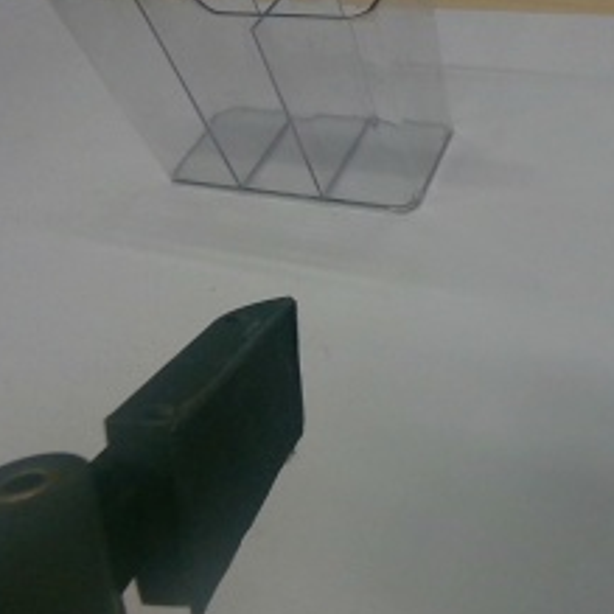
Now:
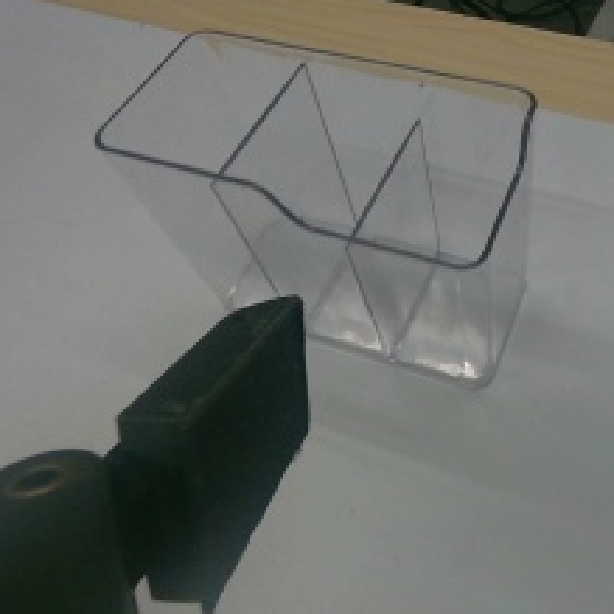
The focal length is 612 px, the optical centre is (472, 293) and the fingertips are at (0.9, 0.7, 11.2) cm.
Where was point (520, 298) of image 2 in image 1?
[445, 143]
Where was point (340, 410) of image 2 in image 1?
[280, 244]
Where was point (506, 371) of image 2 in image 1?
[432, 197]
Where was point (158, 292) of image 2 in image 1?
[110, 176]
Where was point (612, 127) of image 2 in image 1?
[529, 11]
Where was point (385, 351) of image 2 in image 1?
[319, 194]
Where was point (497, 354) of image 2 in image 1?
[423, 185]
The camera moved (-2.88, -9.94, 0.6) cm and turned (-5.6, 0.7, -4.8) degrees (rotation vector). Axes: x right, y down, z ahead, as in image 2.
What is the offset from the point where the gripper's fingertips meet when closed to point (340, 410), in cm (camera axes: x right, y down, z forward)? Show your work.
Same point in image 1: (280, 244)
Lens distortion: small
Without the rotation = (280, 244) rotated by (5.6, -0.7, 4.8) degrees = (276, 166)
Disparity in y = 166 - 410 = -244 px
Pixels from centre = 166 - 293 = -127 px
Depth = (focal length * move down - pixels from centre * move ahead) / disparity = (612 * (-9.94) - (-127) * 0.6) / (-244) = (-6083.28 - (-76.2)) / (-244) = -6007.08 / (-244) = 24.6 cm
Right of the camera = (x - centre x) * depth / focal length = (340 - 472) * 24.6 / 612 = -5.3 cm
Down from the camera = (y - centre y) * depth / focal length = (410 - 293) * 24.6 / 612 = 4.7 cm
Offset = (right, down, depth) - fingertips = (-5.3, 4.7, 24.6) - (0.9, 0.7, 11.2) = (-6.2, 4.0, 13.4) cm
Is that point where the fingertips would close? no
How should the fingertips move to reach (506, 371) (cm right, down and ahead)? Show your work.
Same point in image 1: (432, 197)
Lens distortion: small
Without the rotation = (432, 197) rotated by (5.6, -0.7, 4.8) degrees = (434, 131)
Disparity in y = 131 - 371 = -240 px
Pixels from centre = 131 - 293 = -162 px
Depth = (focal length * move down - pixels from centre * move ahead) / disparity = (612 * (-9.94) - (-162) * 0.6) / (-240) = (-6083.28 - (-97.2)) / (-240) = -5986.08 / (-240) = 24.9 cm
Right of the camera = (x - centre x) * depth / focal length = (506 - 472) * 24.9 / 612 = 1.4 cm
Down from the camera = (y - centre y) * depth / focal length = (371 - 293) * 24.9 / 612 = 3.2 cm
Offset = (right, down, depth) - fingertips = (1.4, 3.2, 24.9) - (0.9, 0.7, 11.2) = (0.5, 2.5, 13.7) cm
Is that point where the fingertips would close? no
